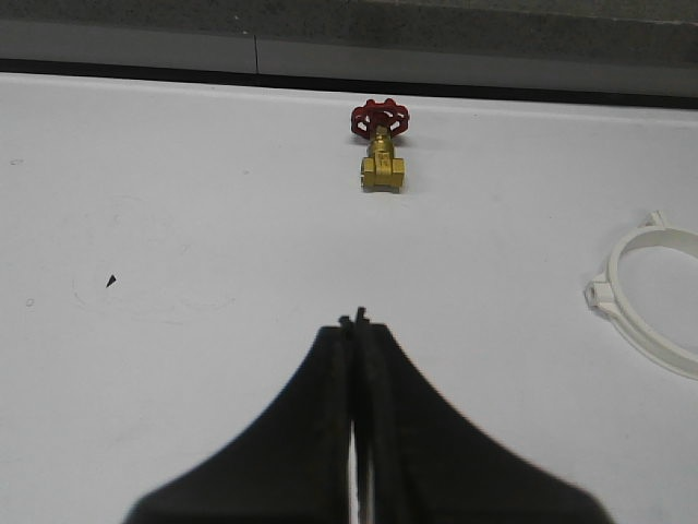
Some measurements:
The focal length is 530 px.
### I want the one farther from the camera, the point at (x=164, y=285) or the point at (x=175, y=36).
The point at (x=175, y=36).

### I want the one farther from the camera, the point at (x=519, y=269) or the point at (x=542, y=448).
The point at (x=519, y=269).

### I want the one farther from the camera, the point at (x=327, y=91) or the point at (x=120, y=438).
The point at (x=327, y=91).

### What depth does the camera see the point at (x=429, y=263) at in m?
0.411 meters.

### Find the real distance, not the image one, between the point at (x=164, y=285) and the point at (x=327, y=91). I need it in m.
0.266 meters.

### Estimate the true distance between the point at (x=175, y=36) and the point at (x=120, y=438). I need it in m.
0.350 meters.

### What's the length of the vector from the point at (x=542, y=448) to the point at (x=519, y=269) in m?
0.134 meters.

